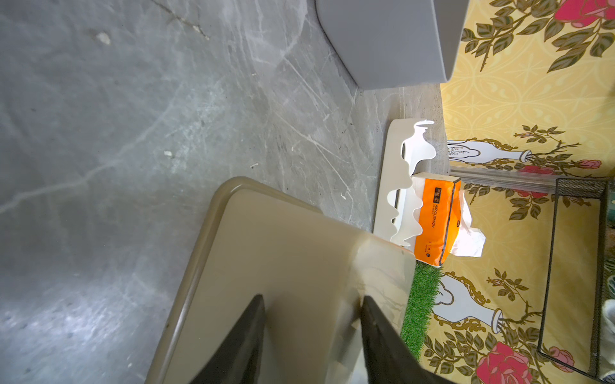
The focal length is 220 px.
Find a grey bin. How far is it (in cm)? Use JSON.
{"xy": [396, 40], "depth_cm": 16.5}
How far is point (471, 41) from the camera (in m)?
0.451
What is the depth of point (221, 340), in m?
0.119
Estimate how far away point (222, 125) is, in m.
0.135
